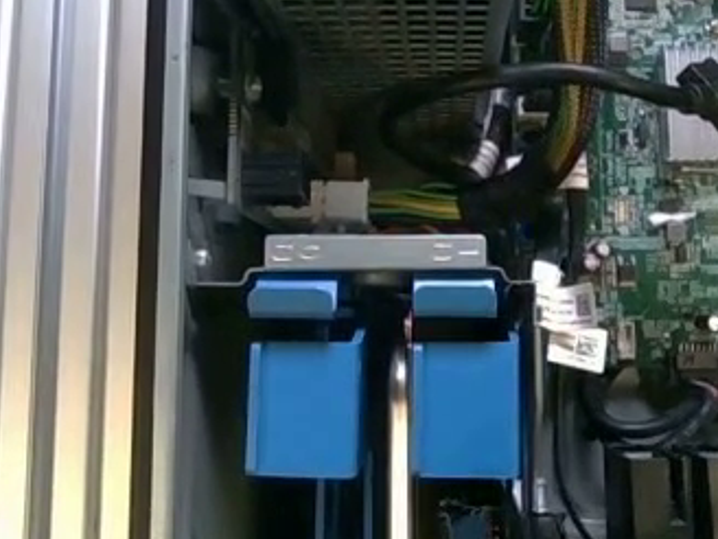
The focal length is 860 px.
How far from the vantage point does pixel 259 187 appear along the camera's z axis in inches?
7.60

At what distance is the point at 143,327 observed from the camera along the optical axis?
0.164 m

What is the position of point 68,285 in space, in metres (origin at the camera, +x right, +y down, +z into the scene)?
(-0.113, 0.006, 0.347)

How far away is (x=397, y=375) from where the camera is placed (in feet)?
0.588

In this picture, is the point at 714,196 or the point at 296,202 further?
the point at 714,196

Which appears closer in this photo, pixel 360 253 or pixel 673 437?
pixel 360 253

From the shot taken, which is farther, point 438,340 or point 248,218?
point 248,218

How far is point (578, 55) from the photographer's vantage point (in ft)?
0.760

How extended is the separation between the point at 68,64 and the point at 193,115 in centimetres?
20.9

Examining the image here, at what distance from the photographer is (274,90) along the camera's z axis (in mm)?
205

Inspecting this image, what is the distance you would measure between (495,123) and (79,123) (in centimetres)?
16.6

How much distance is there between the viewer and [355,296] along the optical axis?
18.0cm

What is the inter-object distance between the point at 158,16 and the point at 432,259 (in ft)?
0.234

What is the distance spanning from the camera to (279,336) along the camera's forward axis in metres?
0.175

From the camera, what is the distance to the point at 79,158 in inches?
13.80

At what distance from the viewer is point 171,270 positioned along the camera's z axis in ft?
0.537

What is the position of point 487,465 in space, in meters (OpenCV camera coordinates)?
(0.025, 0.038, 0.169)

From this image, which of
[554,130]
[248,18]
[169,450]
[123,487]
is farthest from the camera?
[123,487]

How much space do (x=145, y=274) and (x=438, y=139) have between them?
0.511 feet

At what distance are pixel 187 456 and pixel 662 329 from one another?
0.195 m

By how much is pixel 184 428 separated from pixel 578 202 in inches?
5.69

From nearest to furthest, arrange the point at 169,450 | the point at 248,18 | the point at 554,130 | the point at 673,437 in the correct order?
1. the point at 169,450
2. the point at 248,18
3. the point at 554,130
4. the point at 673,437

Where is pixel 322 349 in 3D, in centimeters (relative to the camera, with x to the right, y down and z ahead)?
(-0.7, 1.6, 17.4)
